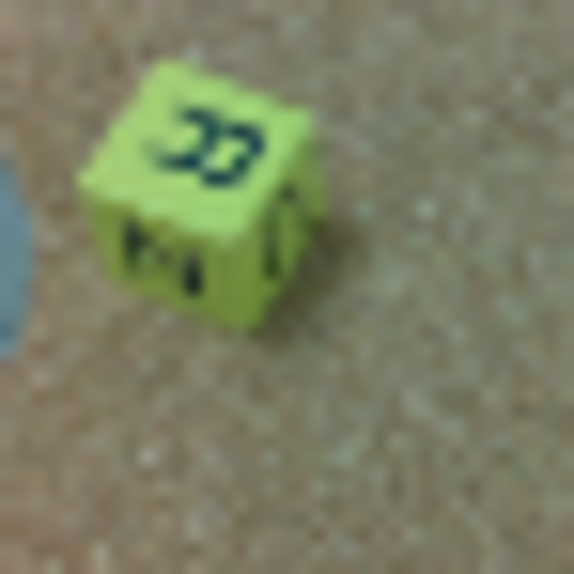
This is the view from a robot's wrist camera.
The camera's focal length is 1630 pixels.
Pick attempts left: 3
How far away from the viewer does pixel <38, 333> sit? No need to be exact.
approximately 34 centimetres

Which is at a greater distance from the camera, pixel <504, 85> or the yellow block at <193, 193>?
pixel <504, 85>

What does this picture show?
A blurry view of a yellow-green cube with dark markings on its faces, resting on a brownish surface with a bit of something blue-grey at the left edge.

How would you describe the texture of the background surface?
It looks grainy and speckled.

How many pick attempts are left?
3 attempts

